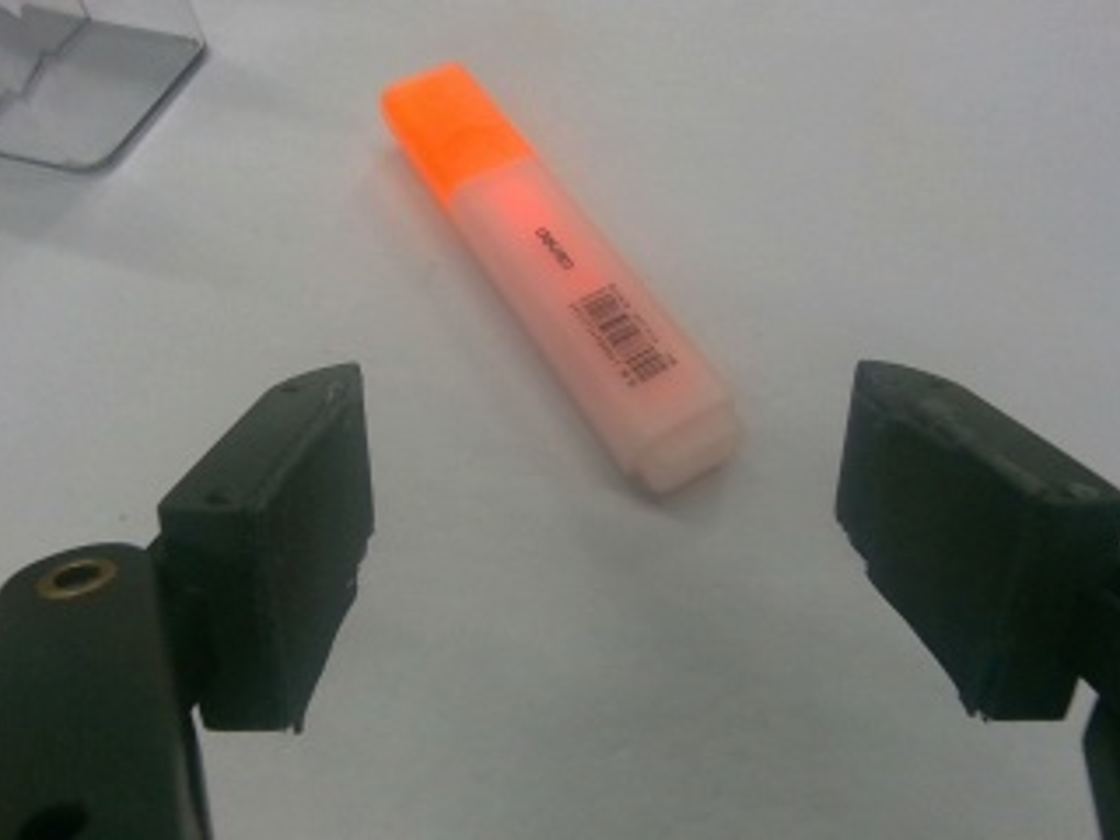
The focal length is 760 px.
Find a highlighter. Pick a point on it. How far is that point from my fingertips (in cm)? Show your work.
Where the fingertips would meet: pixel (612, 464), depth ~ 11.2 cm
Highlighter: pixel (652, 397), depth ~ 13.9 cm
Forward = object depth - fingertip depth = 13.9 - 11.2 = 2.7 cm
Right of the fingertips ~ 1.0 cm
Down from the fingertips ~ -1.1 cm
Total distance = sqrt(forward**2 + right**2 + down**2) = sqrt(2.7**2 + 1.0**2 + (-1.1)**2) = 3.1 cm
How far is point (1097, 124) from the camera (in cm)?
19.8
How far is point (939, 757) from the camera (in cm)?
12.1
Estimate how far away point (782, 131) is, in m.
0.199
